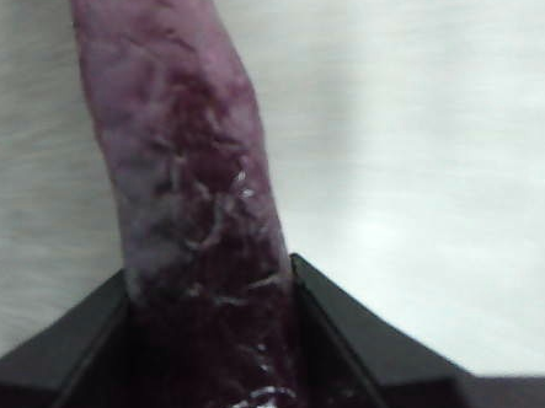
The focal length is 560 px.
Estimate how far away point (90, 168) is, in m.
0.154
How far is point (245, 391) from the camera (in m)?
0.094
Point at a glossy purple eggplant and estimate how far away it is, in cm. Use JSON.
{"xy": [177, 173], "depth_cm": 9.7}
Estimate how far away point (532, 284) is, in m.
0.191
